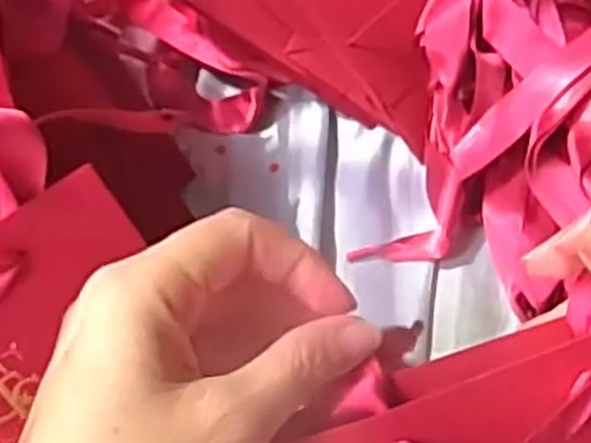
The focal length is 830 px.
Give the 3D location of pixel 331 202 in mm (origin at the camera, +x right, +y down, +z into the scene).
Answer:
(18, -9, 409)

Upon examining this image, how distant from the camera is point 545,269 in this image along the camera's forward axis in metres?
0.255

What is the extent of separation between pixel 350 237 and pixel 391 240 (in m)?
0.020

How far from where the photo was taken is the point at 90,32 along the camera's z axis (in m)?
0.365

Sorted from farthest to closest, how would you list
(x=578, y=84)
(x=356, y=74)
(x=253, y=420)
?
(x=356, y=74) → (x=578, y=84) → (x=253, y=420)

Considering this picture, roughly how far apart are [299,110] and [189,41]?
0.071m

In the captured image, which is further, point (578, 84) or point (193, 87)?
point (193, 87)

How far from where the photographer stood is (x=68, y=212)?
0.304 meters

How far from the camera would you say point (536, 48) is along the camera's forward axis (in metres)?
0.390

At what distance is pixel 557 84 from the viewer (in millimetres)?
376

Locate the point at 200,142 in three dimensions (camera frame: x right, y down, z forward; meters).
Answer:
(-0.046, -0.039, 0.437)

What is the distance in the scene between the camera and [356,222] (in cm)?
40.5

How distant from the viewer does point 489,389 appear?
0.234 metres

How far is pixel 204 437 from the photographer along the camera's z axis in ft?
0.679

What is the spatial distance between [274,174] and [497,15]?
131 mm

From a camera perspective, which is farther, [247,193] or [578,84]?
[247,193]

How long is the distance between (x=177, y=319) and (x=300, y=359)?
35 millimetres

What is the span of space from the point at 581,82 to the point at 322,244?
0.455 ft

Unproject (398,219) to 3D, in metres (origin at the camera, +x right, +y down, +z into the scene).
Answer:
(0.050, -0.001, 0.400)

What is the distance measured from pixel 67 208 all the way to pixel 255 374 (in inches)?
4.49

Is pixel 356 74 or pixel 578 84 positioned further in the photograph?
pixel 356 74

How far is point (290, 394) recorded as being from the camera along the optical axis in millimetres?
227

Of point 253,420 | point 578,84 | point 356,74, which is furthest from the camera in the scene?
point 356,74
